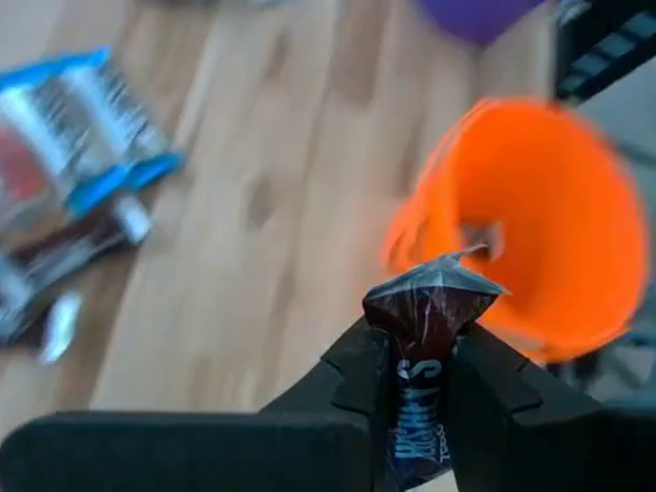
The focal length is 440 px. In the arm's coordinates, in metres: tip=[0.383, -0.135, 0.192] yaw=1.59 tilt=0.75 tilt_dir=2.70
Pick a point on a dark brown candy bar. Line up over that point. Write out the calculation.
Dark brown candy bar: pixel (421, 330)
Spot straight below the gripper: (417, 327)
Gap right in the image ≈ -0.011 m
Gap up in the image ≈ -0.004 m
Image right, in the arm's axes = (cos(yaw), sin(yaw)) = (cos(1.59), sin(1.59)) = (-0.019, 1.000)
Image up, in the arm's axes = (-sin(yaw), cos(yaw)) = (-1.000, -0.019)
Move = gap right · image right + gap up · image up = -0.011 · (-0.019, 1.000) + (-0.004) · (-1.000, -0.019) = (0.004, -0.011) m
New position = tip + move = (0.383, -0.135) + (0.004, -0.011) = (0.387, -0.146) m
Distance to move = √(0.004² + (-0.011)²) = 0.012 m
Lined up before the move (within 0.02 m)? 0.012 < 0.02, so yes
